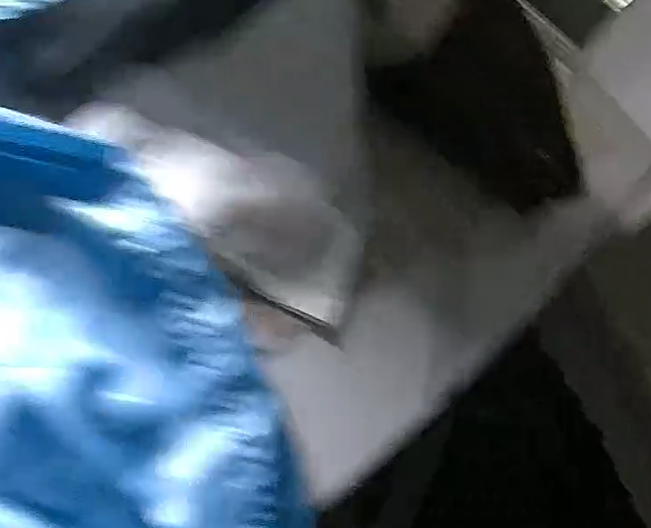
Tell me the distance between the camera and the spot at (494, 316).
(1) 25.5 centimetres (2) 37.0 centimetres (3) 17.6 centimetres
(2)
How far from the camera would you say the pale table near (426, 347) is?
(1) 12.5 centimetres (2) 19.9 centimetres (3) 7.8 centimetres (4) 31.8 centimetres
(4)
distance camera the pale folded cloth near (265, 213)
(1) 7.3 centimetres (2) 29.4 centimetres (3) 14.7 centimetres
(2)
